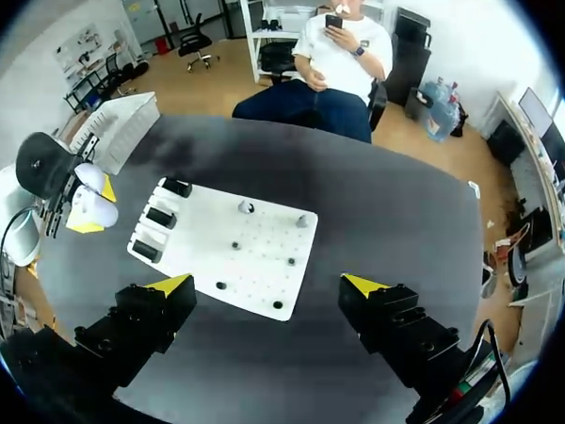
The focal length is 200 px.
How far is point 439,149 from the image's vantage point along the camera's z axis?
1309 mm

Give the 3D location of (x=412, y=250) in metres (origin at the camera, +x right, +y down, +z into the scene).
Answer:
(0.209, 0.062, 0.266)

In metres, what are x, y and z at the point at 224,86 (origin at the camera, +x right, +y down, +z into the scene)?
(-0.601, -1.335, 1.747)

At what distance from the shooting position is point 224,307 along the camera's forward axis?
0.244 m

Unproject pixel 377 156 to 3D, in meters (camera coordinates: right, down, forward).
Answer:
(0.183, -0.105, 0.343)

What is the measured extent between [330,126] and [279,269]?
26.47 inches

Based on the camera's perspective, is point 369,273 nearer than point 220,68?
Yes

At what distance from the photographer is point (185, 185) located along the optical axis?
0.303 meters

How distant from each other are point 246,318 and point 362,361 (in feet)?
0.579

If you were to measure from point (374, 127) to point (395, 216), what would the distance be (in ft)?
2.445

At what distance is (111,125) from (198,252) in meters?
0.648

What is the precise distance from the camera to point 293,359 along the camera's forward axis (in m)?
0.212

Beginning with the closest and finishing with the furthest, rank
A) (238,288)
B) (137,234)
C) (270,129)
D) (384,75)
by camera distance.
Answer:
(238,288) < (137,234) < (270,129) < (384,75)

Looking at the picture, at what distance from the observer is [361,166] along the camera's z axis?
0.334m

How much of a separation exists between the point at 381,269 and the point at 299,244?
0.129m

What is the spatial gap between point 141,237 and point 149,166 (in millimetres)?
173

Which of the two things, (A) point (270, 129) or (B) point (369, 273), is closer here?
(B) point (369, 273)

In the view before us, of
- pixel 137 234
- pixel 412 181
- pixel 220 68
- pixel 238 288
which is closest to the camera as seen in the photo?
pixel 238 288

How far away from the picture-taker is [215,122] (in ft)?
1.321

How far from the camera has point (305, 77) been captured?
0.763m

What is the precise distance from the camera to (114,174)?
1.180ft

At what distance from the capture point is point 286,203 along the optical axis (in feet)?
1.010

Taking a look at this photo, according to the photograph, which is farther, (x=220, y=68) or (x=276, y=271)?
(x=220, y=68)
